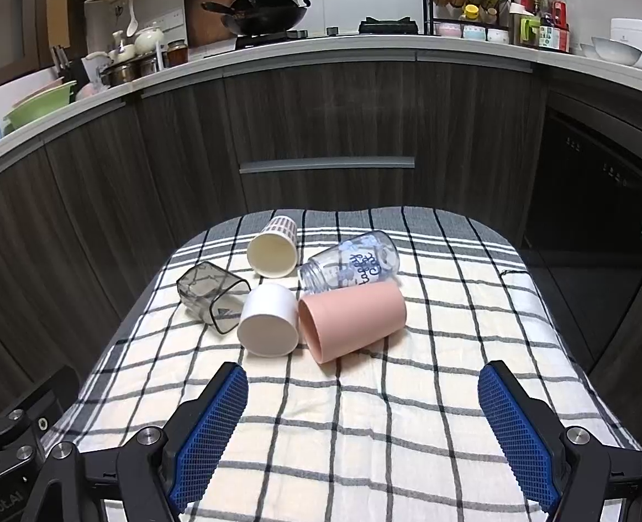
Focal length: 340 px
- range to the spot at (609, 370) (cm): 50.4
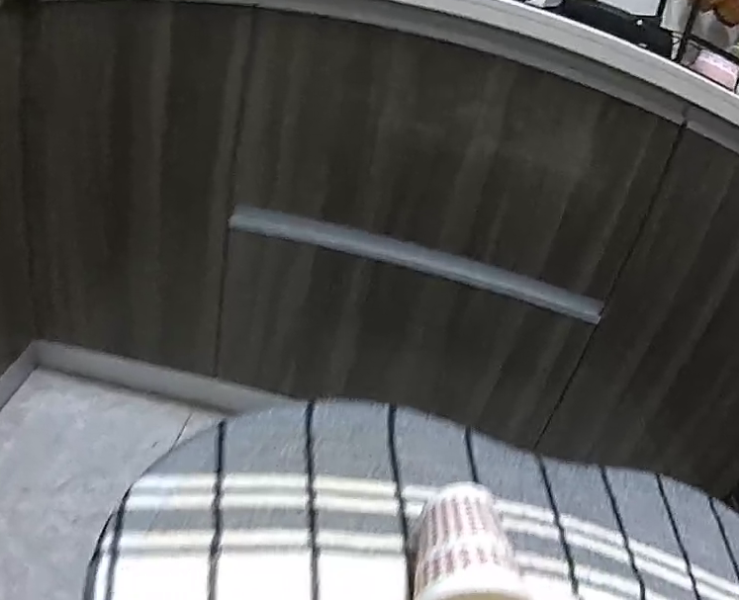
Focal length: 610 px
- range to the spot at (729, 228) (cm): 81.8
